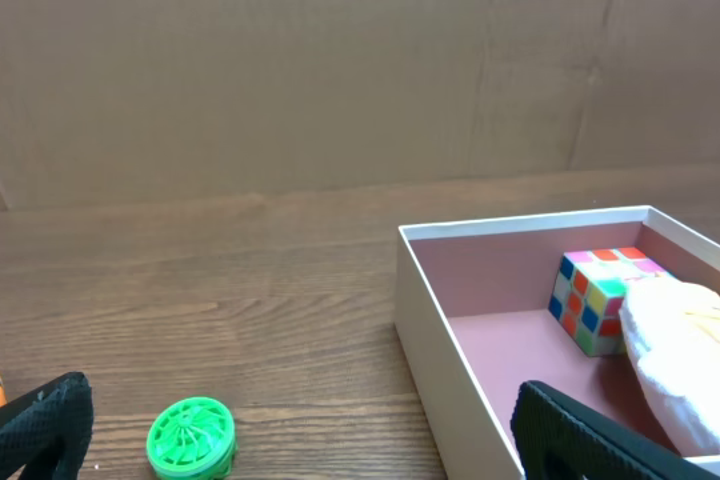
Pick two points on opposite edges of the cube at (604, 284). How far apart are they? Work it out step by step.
Real span ≈ 8.1 cm
Edges: (573, 338), (627, 247)
Span in the image = √((627 − 573)² + (338 − 247)²) = 106 px
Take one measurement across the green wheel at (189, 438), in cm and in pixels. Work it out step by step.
Real span ≈ 5.2 cm
Edges: (148, 438), (235, 438)
Span in the image = 235 − 148 = 87 px
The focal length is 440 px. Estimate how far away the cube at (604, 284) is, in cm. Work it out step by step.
Depth = focal length × real span ÷ span in the image = 440 × 8.1 ÷ 106 = 33.6 cm
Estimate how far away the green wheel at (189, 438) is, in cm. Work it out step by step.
Depth = focal length × real span ÷ span in the image = 440 × 5.2 ÷ 87 = 26.3 cm
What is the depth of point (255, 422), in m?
0.29
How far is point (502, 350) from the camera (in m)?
0.33
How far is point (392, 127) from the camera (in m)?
0.57
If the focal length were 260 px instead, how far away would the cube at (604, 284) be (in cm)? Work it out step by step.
Depth = focal length × real span ÷ span in the image = 260 × 8.1 ÷ 106 = 19.9 cm
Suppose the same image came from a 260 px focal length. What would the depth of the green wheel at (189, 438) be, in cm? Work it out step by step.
Depth = focal length × real span ÷ span in the image = 260 × 5.2 ÷ 87 = 15.5 cm
